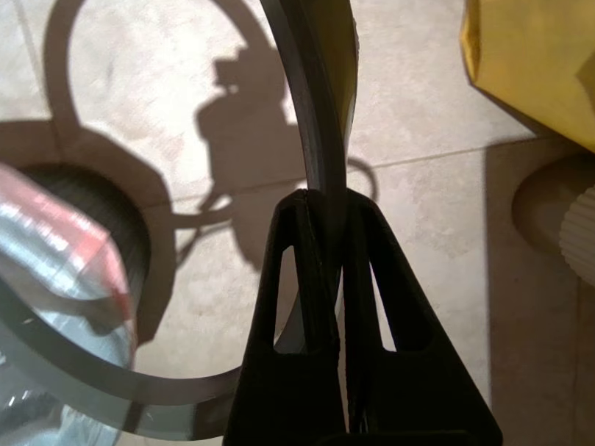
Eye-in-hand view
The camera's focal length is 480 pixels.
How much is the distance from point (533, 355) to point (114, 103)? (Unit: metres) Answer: Around 0.634 metres.
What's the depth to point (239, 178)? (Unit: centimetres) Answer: Around 54.7 centimetres.
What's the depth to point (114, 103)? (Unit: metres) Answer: Around 0.510 metres.
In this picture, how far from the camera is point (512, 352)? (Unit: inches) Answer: Around 25.9 inches.
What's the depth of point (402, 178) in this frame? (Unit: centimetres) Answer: Around 56.9 centimetres.
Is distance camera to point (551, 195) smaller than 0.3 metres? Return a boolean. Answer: False
